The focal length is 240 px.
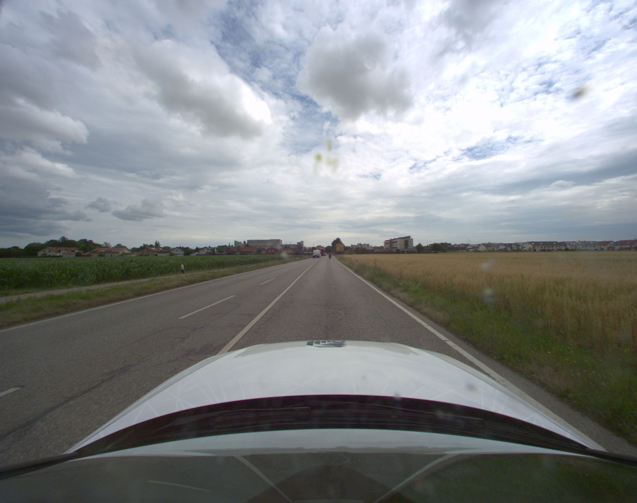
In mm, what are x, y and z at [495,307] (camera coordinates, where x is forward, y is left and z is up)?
(4735, -3420, -1127)

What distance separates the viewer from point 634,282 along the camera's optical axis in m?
4.17

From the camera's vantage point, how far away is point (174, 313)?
646 centimetres

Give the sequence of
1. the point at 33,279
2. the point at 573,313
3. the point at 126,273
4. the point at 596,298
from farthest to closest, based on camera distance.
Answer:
the point at 126,273
the point at 33,279
the point at 573,313
the point at 596,298

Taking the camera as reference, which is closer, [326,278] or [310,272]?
[326,278]

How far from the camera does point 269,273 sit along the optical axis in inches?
716

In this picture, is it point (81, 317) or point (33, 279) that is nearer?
point (81, 317)

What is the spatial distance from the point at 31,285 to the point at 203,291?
1133 centimetres

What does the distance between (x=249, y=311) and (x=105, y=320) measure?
3471 mm

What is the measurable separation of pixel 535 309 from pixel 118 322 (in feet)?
29.4

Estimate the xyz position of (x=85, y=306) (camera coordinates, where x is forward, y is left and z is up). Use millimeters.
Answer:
(7494, 7472, -1751)

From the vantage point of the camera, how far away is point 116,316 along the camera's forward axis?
6293 mm

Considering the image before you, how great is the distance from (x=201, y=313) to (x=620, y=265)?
44.3ft

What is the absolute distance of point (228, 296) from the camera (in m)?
8.77

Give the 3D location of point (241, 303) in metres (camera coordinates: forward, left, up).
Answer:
(7.28, 2.49, -1.61)

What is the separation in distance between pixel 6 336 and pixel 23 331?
0.28m

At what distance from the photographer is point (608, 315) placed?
140 inches

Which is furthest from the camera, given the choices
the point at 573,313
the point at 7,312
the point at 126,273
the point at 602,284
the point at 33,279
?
the point at 126,273

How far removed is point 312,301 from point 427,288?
4031 millimetres

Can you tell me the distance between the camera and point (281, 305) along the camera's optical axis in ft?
22.8

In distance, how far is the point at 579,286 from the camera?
4504mm

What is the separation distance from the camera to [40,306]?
7038 mm
